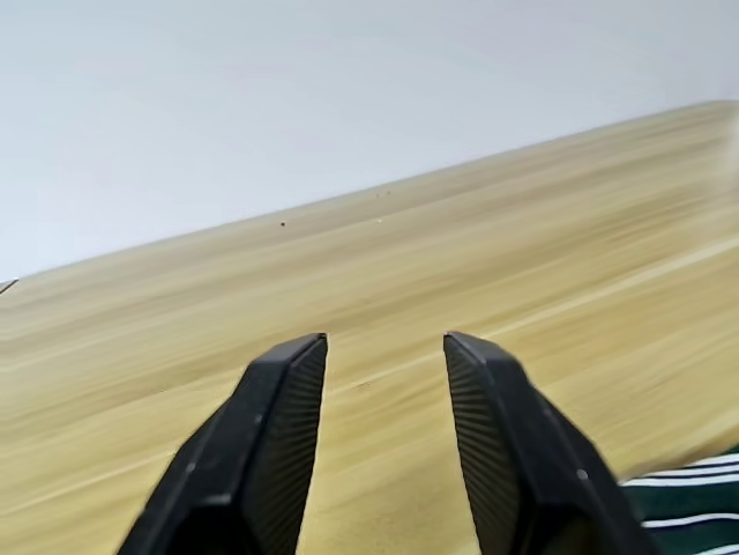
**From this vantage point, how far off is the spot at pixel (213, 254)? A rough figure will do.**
45 cm

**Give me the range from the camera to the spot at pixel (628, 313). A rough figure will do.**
25 cm

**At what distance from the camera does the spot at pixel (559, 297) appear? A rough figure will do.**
27 cm

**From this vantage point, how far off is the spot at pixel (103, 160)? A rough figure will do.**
44 cm

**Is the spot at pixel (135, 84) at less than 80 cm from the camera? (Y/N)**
Y

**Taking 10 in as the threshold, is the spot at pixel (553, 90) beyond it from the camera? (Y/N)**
Y

